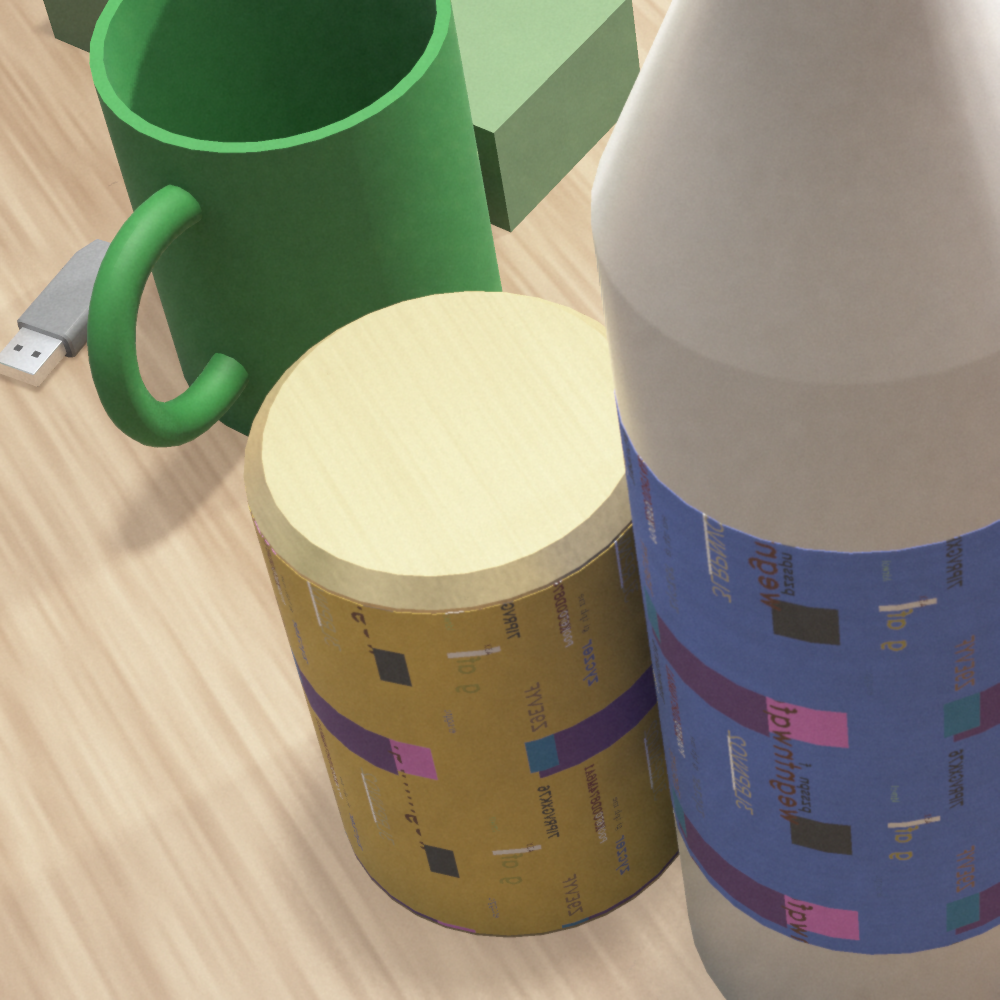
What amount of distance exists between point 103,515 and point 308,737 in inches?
3.25

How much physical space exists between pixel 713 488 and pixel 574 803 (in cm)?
12.1

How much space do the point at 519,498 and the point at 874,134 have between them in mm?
129

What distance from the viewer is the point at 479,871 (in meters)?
0.528

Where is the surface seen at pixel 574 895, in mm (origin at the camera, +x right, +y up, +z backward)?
(14, -75, -537)

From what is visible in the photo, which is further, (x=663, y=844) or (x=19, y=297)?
(x=19, y=297)

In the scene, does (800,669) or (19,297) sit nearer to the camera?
(800,669)

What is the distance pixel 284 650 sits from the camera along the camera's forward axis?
1.980 ft

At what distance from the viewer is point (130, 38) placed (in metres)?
0.616

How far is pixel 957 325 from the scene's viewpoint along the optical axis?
14.91 inches

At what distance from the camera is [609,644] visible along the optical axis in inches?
19.30

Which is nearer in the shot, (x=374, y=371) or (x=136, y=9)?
(x=374, y=371)

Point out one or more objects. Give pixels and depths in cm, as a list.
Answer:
- mug (276, 204): 58.3 cm

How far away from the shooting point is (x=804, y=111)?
366 mm

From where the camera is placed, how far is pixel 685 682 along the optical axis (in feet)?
1.508

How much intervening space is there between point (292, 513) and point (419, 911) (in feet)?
0.344

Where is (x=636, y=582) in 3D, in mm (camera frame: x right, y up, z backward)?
(23, -14, -487)

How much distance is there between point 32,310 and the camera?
67.0 centimetres
